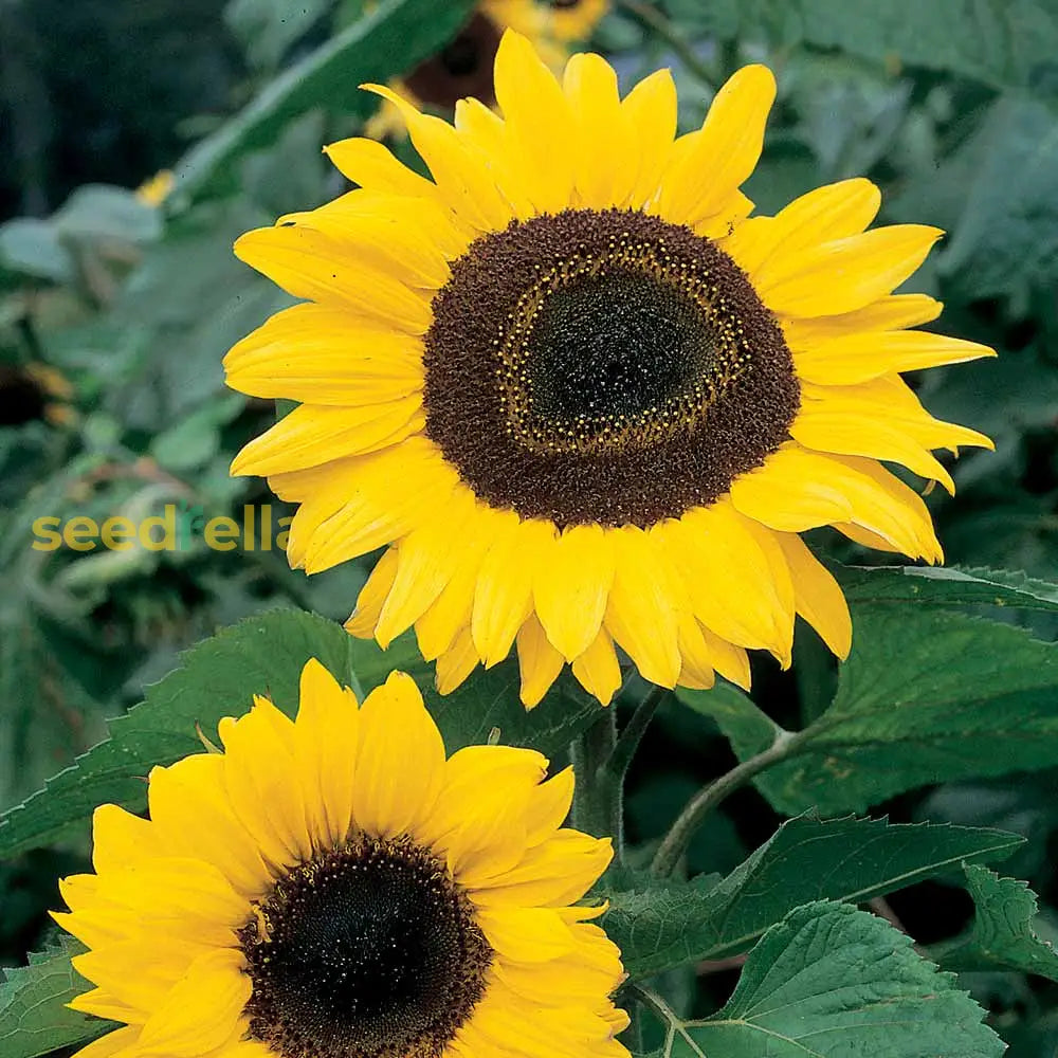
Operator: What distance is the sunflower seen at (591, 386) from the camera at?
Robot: Estimated at 24.4 inches.
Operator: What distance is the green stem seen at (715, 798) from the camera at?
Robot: Estimated at 25.6 inches.
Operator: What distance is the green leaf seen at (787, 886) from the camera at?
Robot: Estimated at 23.7 inches.
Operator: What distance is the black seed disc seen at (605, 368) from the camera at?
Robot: Estimated at 24.4 inches.
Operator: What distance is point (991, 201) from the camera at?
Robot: Estimated at 33.8 inches.
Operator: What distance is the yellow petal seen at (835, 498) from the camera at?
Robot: Estimated at 22.3 inches.
